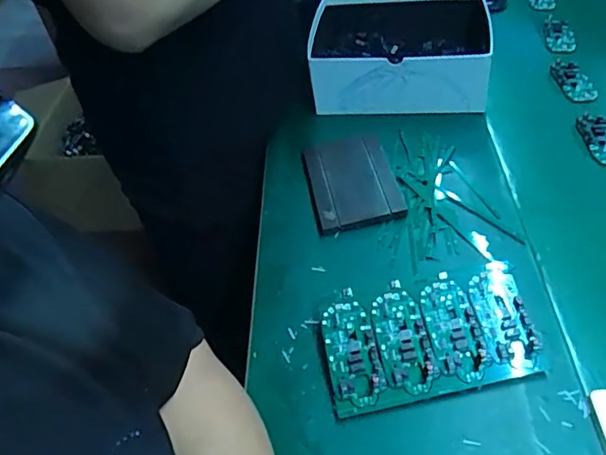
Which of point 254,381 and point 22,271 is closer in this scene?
point 22,271

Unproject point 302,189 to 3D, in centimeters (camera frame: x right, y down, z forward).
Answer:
(0.1, -4.5, 64.1)

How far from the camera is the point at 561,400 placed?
450mm

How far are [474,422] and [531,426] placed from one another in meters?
0.046

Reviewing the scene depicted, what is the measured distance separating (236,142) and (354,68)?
170 mm

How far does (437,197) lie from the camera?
0.605 m

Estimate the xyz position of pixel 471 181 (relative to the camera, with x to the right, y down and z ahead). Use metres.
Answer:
(0.195, -0.053, 0.617)

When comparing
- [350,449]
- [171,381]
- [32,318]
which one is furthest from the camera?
[350,449]

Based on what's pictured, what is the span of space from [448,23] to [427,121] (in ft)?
0.516

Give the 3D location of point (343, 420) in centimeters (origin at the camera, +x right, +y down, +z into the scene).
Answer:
(3.6, 16.3, 46.6)

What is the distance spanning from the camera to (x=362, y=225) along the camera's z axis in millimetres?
586

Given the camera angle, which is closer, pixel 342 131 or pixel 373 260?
pixel 373 260

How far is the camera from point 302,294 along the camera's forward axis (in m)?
0.554

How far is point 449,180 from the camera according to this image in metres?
0.623

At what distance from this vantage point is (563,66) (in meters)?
0.780

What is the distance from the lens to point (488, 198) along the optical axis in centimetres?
59.9

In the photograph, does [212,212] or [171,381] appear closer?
[171,381]

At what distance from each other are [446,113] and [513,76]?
16.1cm

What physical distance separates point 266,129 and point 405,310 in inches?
11.86

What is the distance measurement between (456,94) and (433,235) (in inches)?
8.38

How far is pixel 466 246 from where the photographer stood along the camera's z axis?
56.5cm

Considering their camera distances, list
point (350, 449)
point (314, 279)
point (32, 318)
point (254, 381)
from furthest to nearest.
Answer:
1. point (314, 279)
2. point (254, 381)
3. point (350, 449)
4. point (32, 318)

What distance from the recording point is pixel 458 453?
43.4cm
